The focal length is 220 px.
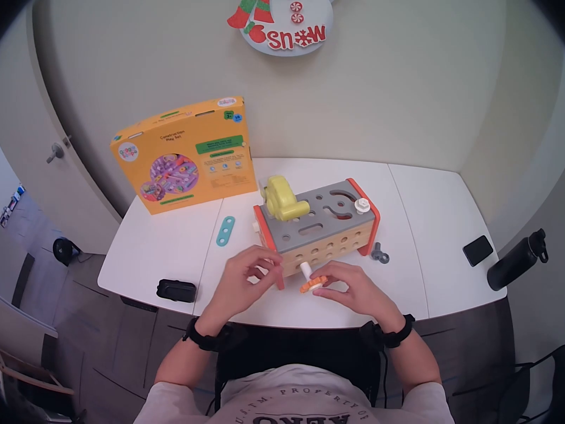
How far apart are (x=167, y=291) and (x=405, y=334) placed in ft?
1.809

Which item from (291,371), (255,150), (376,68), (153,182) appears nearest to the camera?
(291,371)

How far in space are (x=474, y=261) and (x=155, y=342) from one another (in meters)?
1.619

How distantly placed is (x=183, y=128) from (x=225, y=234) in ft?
1.047

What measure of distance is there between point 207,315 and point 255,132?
0.572 metres

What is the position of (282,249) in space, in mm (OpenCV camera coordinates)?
(0, 70, 405)

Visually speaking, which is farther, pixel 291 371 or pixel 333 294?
pixel 291 371

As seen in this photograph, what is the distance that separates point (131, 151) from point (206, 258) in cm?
37.8

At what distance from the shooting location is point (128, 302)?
509mm

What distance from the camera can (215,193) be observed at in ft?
2.251

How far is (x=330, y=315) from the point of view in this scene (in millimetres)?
481

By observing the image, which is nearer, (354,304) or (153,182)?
(354,304)

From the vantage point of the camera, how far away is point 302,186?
2.433ft

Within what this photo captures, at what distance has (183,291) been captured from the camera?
1.570 ft

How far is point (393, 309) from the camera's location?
32.3 centimetres

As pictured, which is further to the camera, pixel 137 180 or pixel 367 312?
pixel 137 180

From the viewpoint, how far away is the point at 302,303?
19.30 inches

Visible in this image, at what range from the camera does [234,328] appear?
14.06 inches

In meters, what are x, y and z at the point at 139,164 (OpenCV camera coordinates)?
(-0.417, -0.142, 0.523)

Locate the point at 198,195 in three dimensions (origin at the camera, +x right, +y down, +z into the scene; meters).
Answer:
(-0.274, -0.053, 0.676)

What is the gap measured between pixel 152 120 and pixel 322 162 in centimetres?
64.1

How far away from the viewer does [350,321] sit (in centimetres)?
47.6

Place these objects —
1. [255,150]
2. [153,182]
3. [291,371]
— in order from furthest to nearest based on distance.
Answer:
[255,150] → [153,182] → [291,371]
